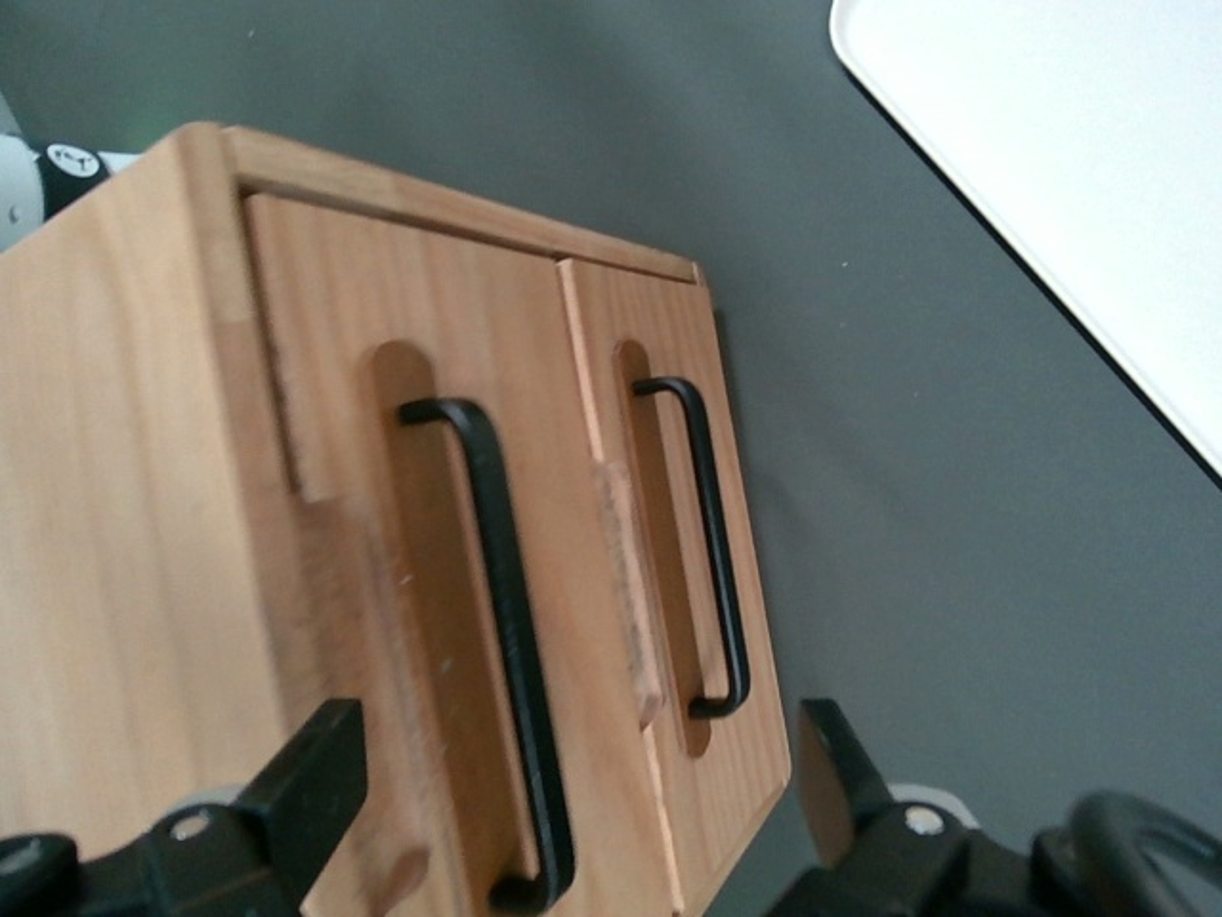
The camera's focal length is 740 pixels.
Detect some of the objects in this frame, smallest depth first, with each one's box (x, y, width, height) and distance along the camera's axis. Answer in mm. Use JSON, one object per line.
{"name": "wooden cabinet", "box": [0, 126, 789, 789], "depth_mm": 190}
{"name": "white tray", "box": [831, 0, 391, 474], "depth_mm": 362}

